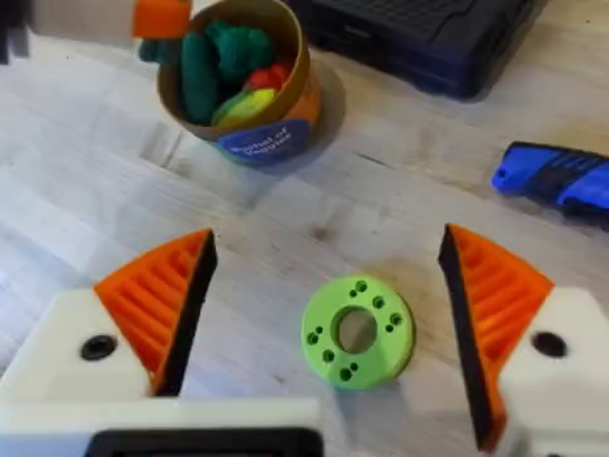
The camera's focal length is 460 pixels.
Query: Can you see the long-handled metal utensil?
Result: no
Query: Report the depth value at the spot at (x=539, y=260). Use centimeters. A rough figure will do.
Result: ~36cm
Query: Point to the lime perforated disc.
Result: (x=357, y=331)
